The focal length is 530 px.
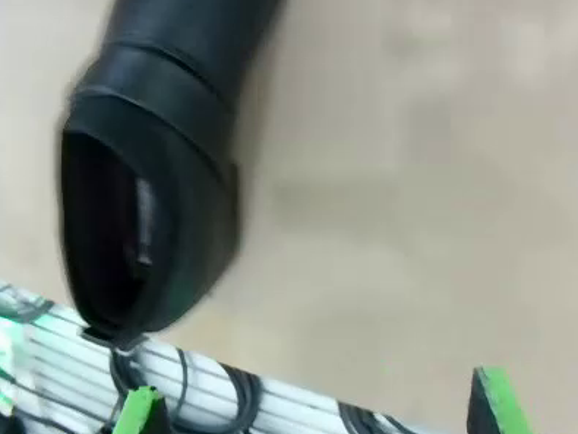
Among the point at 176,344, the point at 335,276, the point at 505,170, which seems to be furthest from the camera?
the point at 176,344

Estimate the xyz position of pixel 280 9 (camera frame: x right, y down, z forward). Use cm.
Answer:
(-0.5, -11.2, 27.3)

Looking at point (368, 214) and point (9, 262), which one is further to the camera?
point (9, 262)

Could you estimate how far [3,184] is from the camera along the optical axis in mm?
384

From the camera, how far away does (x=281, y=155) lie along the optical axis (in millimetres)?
299

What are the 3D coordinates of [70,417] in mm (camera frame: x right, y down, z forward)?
(-297, 264, 643)

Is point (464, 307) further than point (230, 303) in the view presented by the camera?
No

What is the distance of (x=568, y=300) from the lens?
9.69 inches

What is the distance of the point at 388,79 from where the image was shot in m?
0.260

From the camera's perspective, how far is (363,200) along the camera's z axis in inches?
11.21

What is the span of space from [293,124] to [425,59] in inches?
3.19

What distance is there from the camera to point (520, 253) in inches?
9.95

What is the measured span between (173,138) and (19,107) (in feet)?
0.698

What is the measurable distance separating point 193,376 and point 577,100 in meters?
0.504

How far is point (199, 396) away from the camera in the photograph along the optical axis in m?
0.596

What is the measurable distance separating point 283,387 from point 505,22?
0.420 m

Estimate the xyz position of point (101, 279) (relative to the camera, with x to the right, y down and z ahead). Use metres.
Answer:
(-0.090, 0.029, 0.244)

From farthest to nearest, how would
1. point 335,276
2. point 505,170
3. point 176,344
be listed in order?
1. point 176,344
2. point 335,276
3. point 505,170

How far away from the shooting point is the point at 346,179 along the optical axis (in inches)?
11.25

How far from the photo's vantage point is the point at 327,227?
29.9cm

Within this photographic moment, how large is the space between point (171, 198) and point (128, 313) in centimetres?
6.5

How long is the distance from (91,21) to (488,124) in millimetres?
243

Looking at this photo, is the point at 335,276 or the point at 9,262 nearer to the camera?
the point at 335,276
